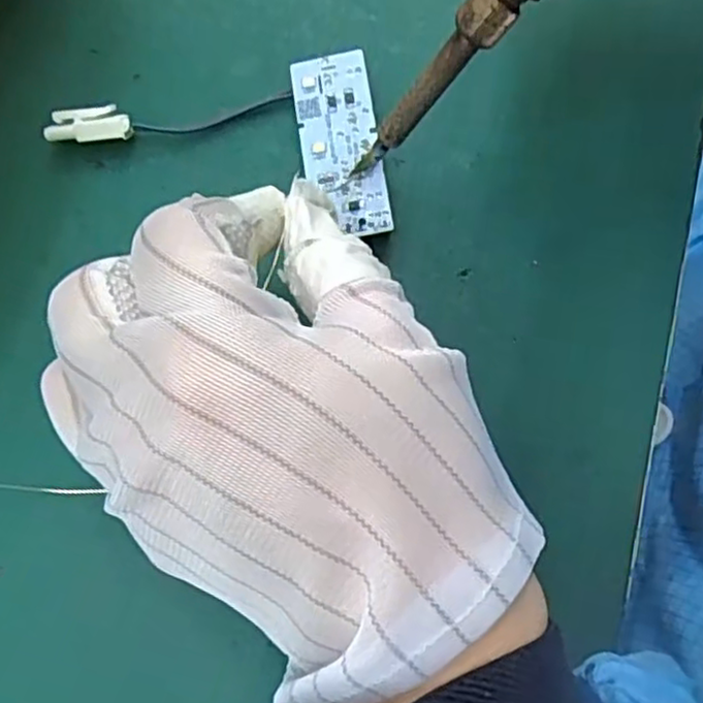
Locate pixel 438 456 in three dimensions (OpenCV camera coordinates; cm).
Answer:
(1.7, 2.1, 13.8)

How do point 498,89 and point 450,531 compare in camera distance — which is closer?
point 450,531

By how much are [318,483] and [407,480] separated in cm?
1.7

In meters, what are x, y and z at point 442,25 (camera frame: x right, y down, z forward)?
(0.031, -0.113, 0.242)

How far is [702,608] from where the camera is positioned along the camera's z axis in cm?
21.0

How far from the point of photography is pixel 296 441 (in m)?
0.13

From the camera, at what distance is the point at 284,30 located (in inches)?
9.53

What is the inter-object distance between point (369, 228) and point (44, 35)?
0.445 ft

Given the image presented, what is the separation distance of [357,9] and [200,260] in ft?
0.48

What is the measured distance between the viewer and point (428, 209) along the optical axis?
223 millimetres

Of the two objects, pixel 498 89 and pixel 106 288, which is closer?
pixel 106 288

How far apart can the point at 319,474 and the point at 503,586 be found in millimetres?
42

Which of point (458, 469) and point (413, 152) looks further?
point (413, 152)

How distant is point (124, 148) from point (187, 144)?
20 millimetres

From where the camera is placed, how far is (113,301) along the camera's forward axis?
15.7 cm

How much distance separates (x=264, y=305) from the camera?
5.69 inches

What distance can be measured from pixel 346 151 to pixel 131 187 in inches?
2.77

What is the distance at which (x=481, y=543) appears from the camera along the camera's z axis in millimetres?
137

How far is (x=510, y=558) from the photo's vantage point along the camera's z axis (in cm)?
13.8

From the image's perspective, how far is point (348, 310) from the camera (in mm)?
155

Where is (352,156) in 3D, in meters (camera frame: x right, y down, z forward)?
(0.000, -0.061, 0.218)

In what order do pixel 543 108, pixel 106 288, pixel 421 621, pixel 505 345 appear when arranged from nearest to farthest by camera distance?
1. pixel 421 621
2. pixel 106 288
3. pixel 505 345
4. pixel 543 108

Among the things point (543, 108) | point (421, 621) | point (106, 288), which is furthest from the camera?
point (543, 108)
